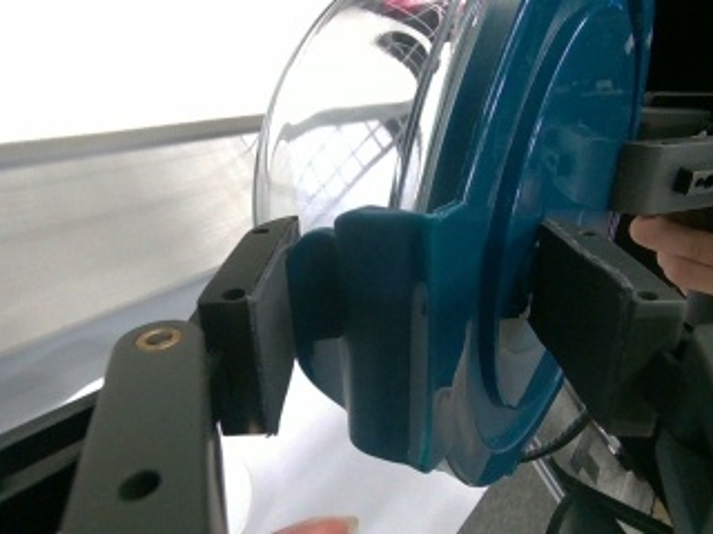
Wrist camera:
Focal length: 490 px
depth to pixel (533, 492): 159.6 centimeters
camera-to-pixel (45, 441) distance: 7.2 centimeters
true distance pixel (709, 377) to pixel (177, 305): 35.6 centimeters
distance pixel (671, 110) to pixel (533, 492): 168.7 centimeters
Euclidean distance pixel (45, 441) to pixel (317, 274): 5.2 centimeters
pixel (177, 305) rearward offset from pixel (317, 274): 26.8 centimeters
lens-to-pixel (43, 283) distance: 31.2 centimeters
